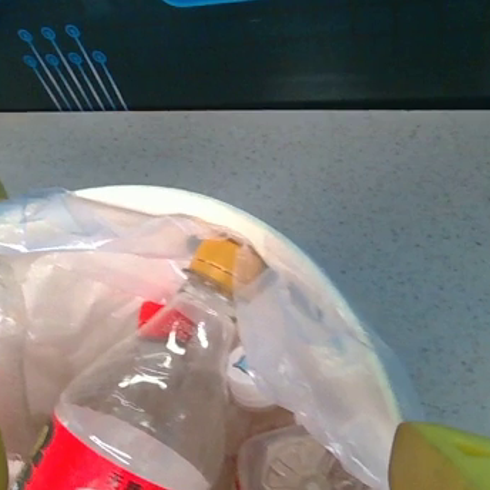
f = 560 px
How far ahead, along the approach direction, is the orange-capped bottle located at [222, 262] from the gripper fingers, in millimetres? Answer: Around 129 millimetres
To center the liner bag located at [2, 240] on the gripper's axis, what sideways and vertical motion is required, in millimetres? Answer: Left by 80 millimetres; down by 29 millimetres
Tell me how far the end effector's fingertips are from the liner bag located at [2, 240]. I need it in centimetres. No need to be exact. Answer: Around 17 centimetres
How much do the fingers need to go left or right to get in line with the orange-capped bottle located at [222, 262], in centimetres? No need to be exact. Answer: 1 centimetre to the right
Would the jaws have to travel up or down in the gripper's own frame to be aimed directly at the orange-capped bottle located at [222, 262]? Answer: Down
